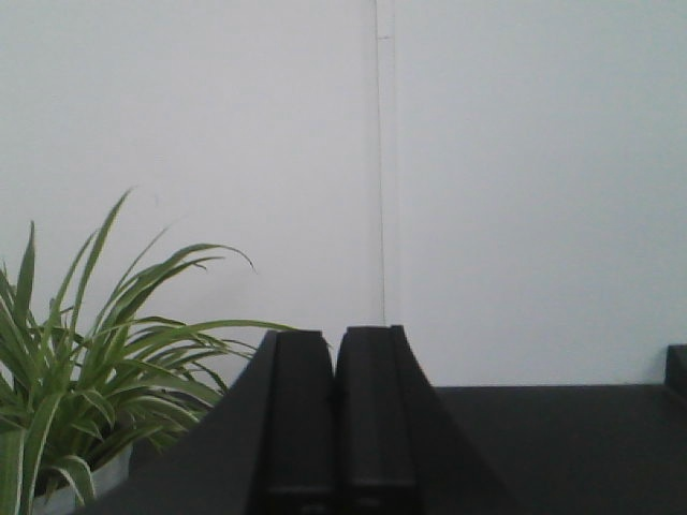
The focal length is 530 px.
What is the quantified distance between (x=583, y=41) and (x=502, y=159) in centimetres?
20.0

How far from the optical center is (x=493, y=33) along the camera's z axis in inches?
30.90

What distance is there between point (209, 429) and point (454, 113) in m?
0.782

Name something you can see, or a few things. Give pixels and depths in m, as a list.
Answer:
- green long-leaved plant (86, 376): 0.497 m

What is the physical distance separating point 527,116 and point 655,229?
0.865ft

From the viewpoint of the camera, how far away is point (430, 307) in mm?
859

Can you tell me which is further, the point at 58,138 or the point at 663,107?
the point at 58,138

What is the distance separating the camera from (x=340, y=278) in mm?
857

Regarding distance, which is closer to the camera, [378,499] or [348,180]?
[378,499]

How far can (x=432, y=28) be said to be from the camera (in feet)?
2.586

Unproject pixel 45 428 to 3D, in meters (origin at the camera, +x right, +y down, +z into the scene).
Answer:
(-0.220, 0.149, 0.409)

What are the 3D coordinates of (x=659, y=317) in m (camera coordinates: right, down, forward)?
(0.514, 0.130, 0.843)

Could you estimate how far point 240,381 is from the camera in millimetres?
95

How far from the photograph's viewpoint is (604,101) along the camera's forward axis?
791 millimetres

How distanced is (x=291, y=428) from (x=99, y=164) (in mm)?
850

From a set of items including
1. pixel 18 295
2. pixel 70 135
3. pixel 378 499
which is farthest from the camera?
pixel 70 135

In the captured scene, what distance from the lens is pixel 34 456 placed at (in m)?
0.386

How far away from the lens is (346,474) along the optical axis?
77 mm
